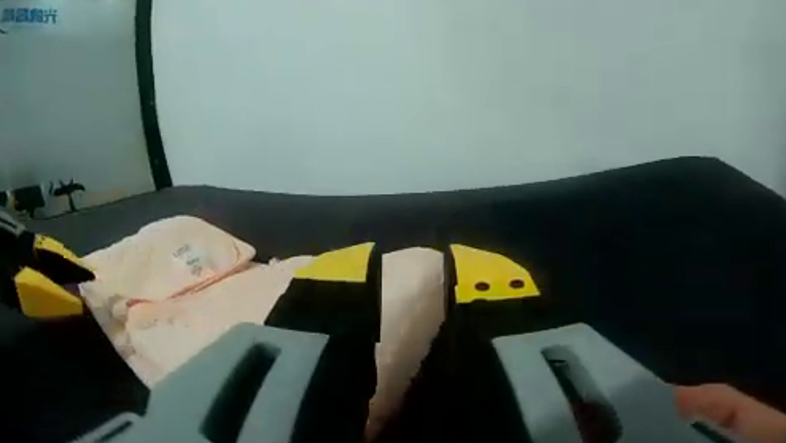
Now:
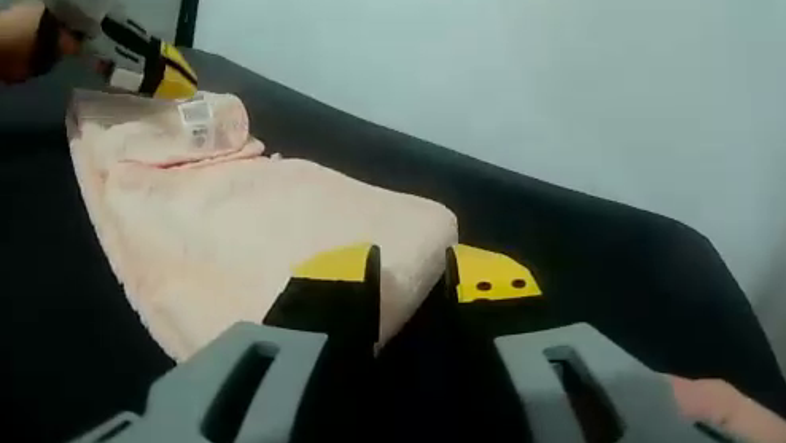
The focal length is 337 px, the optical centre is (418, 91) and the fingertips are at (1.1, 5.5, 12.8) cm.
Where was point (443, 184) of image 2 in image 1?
[445, 229]
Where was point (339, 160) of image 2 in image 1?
[336, 243]
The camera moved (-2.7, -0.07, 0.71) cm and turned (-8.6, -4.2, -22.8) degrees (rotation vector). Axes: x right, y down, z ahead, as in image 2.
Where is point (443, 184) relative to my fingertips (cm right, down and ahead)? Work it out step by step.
In image 1: (445, 229)
Lens distortion: too large to triangulate
Estimated depth: about 33.5 cm
Right of the camera: about 2.5 cm
Down from the camera: about 9.4 cm
From the fingertips = (right, down, depth) - fingertips = (2.5, 9.4, 33.5) - (1.1, 5.5, 12.8) = (1.4, 3.9, 20.7) cm
Would the fingertips close on that exact spot? no
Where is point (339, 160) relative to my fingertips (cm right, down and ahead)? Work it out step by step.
In image 1: (336, 243)
Lens distortion: too large to triangulate
Estimated depth: about 33.4 cm
Right of the camera: about -8.1 cm
Down from the camera: about 7.0 cm
From the fingertips = (right, down, depth) - fingertips = (-8.1, 7.0, 33.4) - (1.1, 5.5, 12.8) = (-9.2, 1.5, 20.6) cm
Would the fingertips close on that exact spot? no
